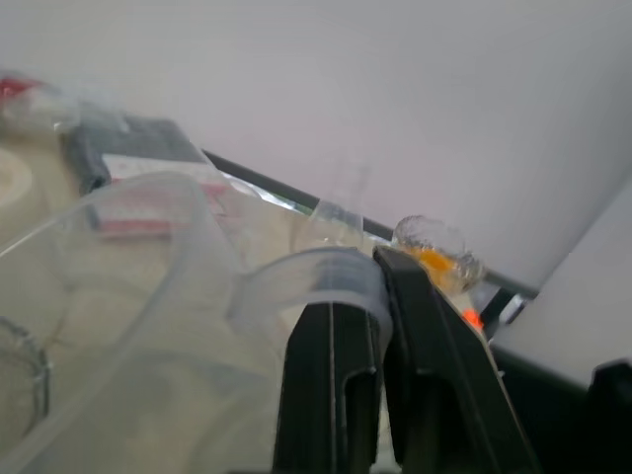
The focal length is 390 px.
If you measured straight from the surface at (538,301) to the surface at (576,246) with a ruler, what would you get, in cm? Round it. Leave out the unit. 15
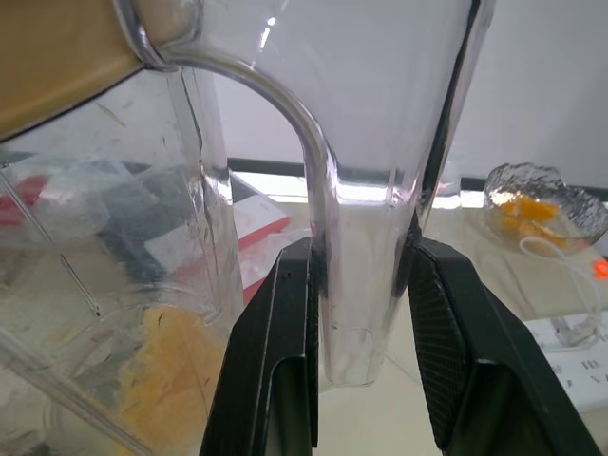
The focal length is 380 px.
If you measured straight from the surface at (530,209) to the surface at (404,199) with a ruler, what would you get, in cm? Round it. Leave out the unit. 55
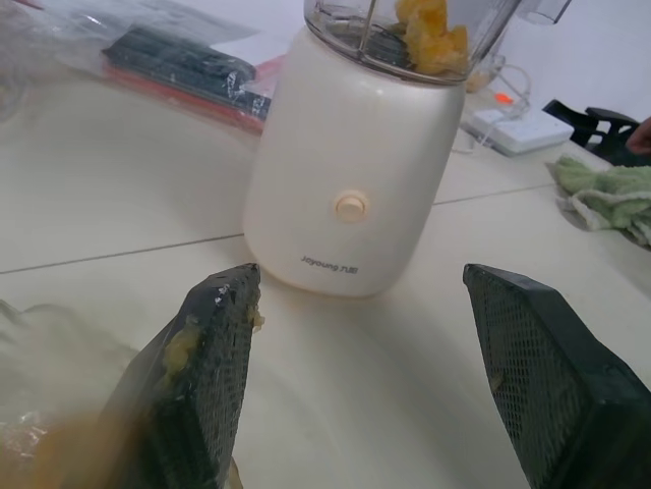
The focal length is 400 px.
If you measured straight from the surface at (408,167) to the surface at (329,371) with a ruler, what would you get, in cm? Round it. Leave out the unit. 13
